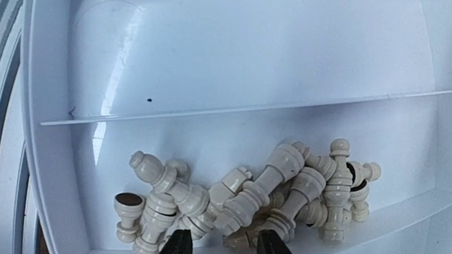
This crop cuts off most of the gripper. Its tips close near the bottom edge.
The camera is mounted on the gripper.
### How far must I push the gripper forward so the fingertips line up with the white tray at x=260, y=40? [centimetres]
8.2 centimetres.

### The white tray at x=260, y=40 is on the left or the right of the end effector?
Right.

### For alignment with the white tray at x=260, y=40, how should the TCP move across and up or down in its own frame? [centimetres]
Right 2.0 centimetres, up 6.3 centimetres.

